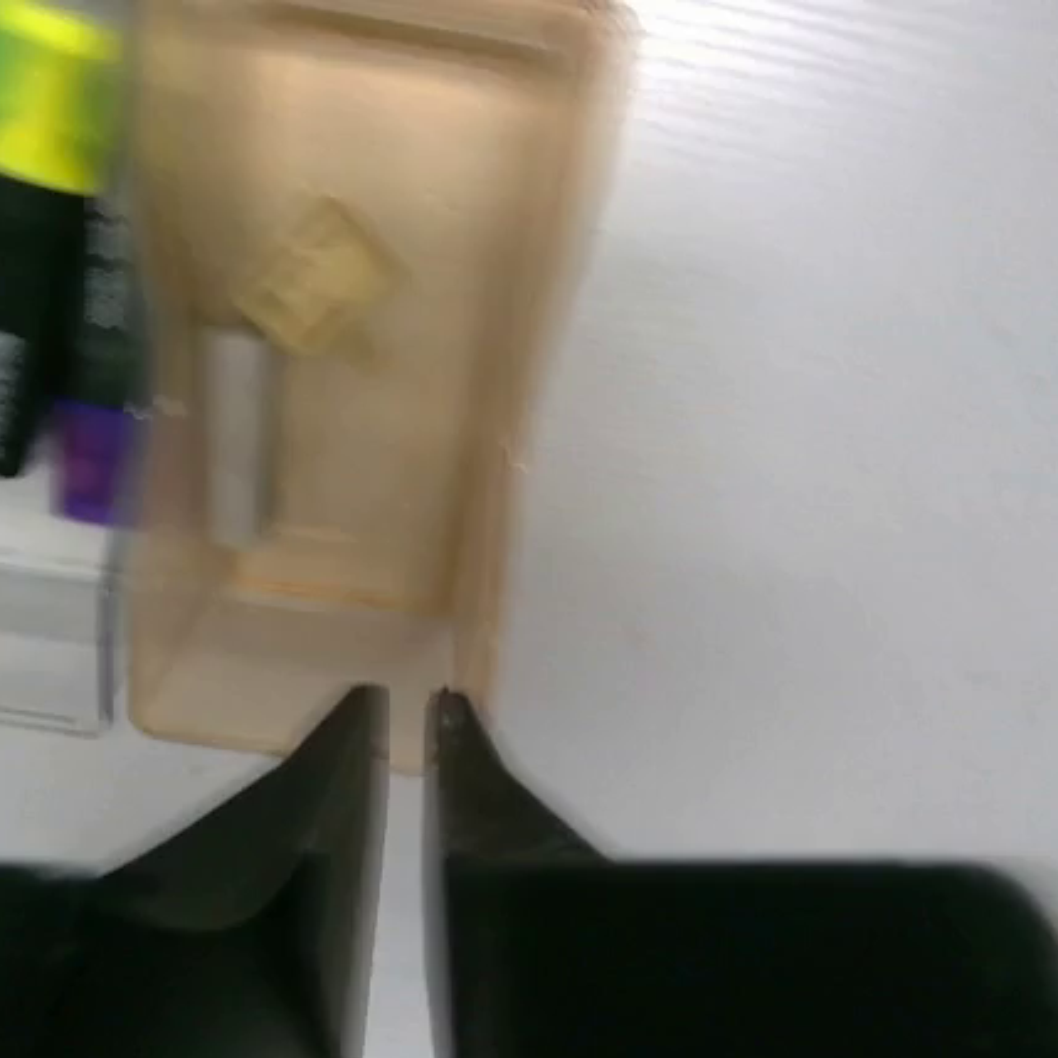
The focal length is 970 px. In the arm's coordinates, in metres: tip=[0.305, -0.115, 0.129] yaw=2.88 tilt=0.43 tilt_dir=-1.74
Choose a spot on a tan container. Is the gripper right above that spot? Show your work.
Tan container: pixel (363, 171)
Going straight down, the gripper lands at: (444, 462)
Gap right in the picture ≈ -0.019 m
Gap up in the picture ≈ 0.071 m
Picture right, in the arm's axes = (cos(yaw), sin(yaw)) = (cos(2.88), sin(2.88)) = (-0.966, 0.259)
Picture up, in the arm's axes = (-sin(yaw), cos(yaw)) = (-0.259, -0.966)
Move = gap right × picture right + gap up × picture up = -0.019 × (-0.966, 0.259) + 0.071 × (-0.259, -0.966) = (0.000, -0.074) m
New position = tip + move = (0.305, -0.115) + (0.000, -0.074) = (0.305, -0.189) m
Length of the move = √(0.000² + (-0.074)²) = 0.074 m
Lined up (within 0.02 m)? 0.074 ≥ 0.02, so no
